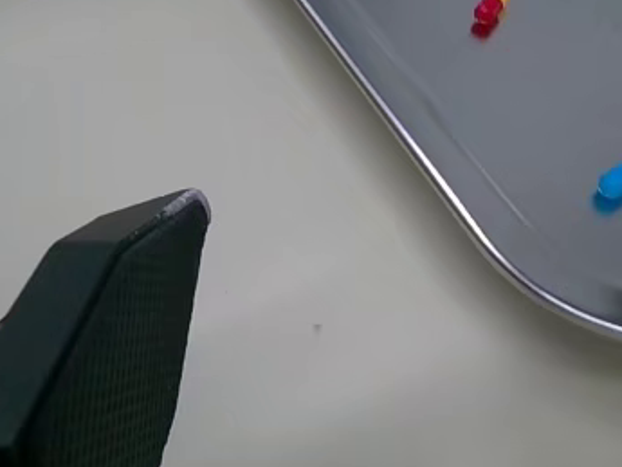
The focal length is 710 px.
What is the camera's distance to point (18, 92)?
21.7cm

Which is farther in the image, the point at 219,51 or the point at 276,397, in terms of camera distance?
the point at 219,51

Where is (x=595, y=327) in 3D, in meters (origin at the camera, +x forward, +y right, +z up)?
(0.138, 0.057, -0.019)

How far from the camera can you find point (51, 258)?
0.078m

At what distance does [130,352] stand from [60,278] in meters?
0.011

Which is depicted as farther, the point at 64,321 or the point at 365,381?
the point at 365,381

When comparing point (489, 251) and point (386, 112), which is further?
point (386, 112)

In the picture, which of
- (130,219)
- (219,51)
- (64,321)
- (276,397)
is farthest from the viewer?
(219,51)

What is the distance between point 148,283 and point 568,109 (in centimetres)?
16.3

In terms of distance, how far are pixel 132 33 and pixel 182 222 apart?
6.10 inches

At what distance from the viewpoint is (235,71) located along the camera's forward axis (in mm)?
221

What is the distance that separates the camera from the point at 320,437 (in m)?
0.153

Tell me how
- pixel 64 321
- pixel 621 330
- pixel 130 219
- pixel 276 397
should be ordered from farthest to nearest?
pixel 276 397 > pixel 621 330 > pixel 130 219 > pixel 64 321

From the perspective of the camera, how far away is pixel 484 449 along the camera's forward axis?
0.490ft

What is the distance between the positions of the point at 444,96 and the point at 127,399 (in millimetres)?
158

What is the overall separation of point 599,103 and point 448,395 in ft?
0.358

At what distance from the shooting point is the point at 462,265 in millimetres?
176

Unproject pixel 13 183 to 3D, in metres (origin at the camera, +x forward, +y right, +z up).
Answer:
(0.198, -0.079, 0.014)

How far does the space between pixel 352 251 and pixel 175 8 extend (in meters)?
0.114

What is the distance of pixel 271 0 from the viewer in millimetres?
241

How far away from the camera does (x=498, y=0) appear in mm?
229

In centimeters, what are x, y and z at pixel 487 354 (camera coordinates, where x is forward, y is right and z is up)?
(16.2, 4.1, -2.8)

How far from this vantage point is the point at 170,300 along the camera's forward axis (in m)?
0.091
